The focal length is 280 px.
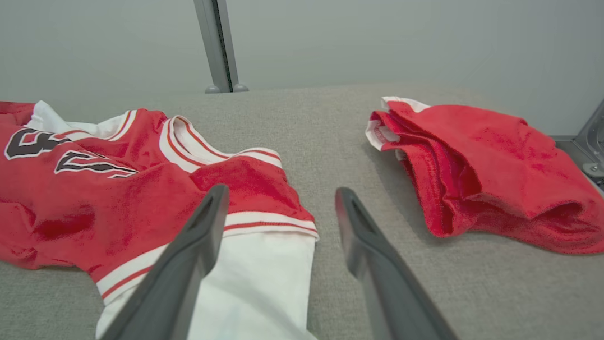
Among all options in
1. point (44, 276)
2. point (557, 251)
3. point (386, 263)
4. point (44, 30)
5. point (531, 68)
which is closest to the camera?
point (386, 263)

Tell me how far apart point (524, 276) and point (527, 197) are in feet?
0.18

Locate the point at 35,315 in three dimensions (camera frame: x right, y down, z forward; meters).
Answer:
(-0.175, 0.096, 0.159)

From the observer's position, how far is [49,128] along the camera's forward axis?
0.27m

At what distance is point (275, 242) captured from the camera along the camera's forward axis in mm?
181

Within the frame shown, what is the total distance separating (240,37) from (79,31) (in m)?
0.36

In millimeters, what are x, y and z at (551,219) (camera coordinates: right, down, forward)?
(177, 35, 198)

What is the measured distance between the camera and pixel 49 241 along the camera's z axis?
0.19 metres

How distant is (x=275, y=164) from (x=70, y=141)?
0.580 feet

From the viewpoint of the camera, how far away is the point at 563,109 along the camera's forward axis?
758 mm

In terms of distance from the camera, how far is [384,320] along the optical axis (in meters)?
0.07

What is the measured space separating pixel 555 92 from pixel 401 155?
756 millimetres

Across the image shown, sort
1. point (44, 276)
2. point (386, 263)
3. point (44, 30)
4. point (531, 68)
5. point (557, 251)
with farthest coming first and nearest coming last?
point (531, 68) → point (44, 30) → point (557, 251) → point (44, 276) → point (386, 263)

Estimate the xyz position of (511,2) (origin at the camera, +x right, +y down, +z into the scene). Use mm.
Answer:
(437, -350, 588)

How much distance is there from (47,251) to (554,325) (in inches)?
13.39

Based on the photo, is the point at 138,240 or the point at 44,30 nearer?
the point at 138,240

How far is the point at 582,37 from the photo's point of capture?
638 mm

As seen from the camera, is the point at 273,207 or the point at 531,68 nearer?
the point at 273,207

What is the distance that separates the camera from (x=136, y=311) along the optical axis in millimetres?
58

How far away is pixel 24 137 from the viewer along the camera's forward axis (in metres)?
0.23

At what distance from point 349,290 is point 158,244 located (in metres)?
0.13

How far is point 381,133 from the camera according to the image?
27.4 cm
